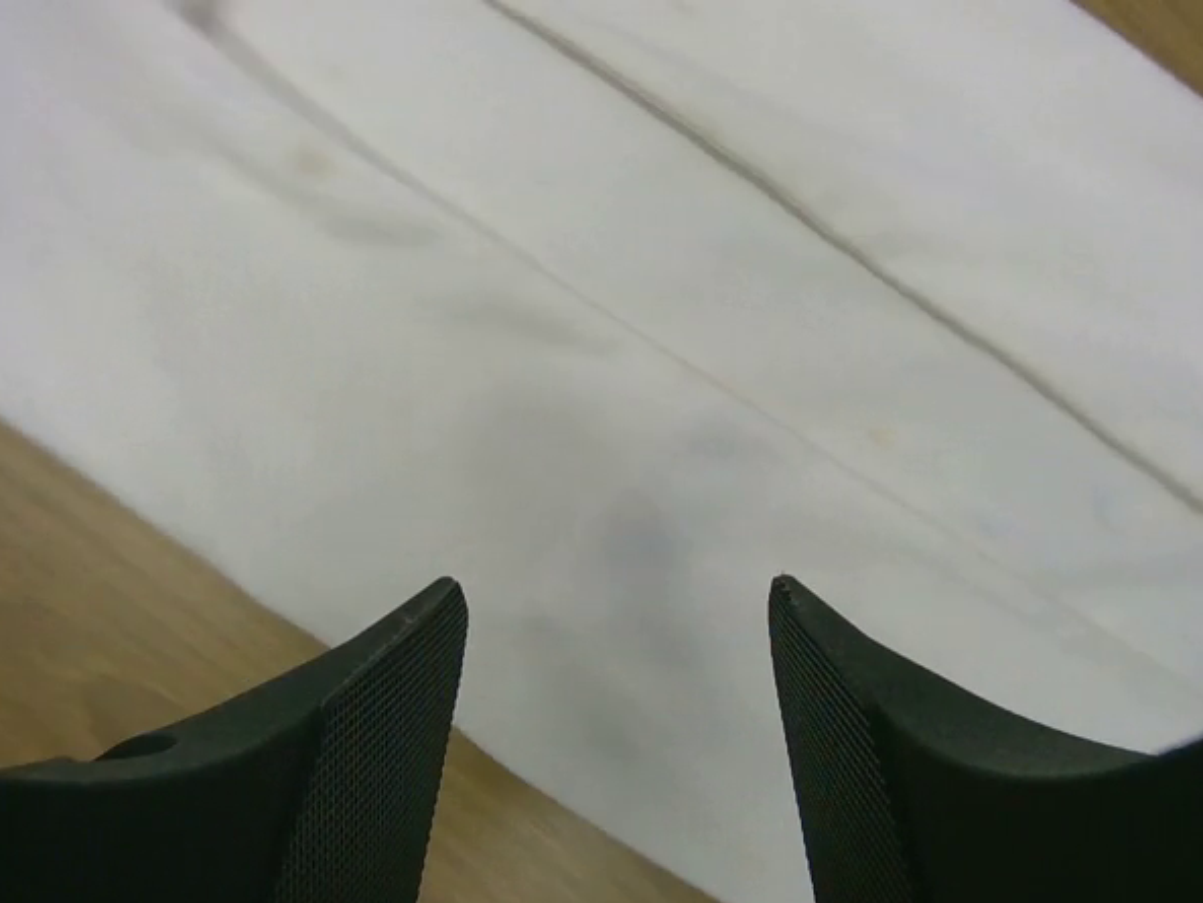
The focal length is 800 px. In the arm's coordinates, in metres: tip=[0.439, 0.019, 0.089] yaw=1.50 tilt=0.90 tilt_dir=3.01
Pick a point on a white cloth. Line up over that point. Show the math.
White cloth: pixel (366, 293)
Where the gripper would land: (602, 568)
Error right in the image ≈ -0.065 m
Error up in the image ≈ 0.076 m
Image right, in the arm's axes = (cos(yaw), sin(yaw)) = (cos(1.50), sin(1.50)) = (0.071, 0.997)
Image up, in the arm's axes = (-sin(yaw), cos(yaw)) = (-0.997, 0.071)
Move = error right · image right + error up · image up = -0.065 · (0.071, 0.997) + 0.076 · (-0.997, 0.071) = (-0.080, -0.059) m
Target = tip + move = (0.439, 0.019) + (-0.080, -0.059) = (0.359, -0.040) m
Distance to move = √((-0.080)² + (-0.059)²) = 0.099 m
Lined up before moving (within 0.02 m)? 0.099 ≥ 0.02, so no
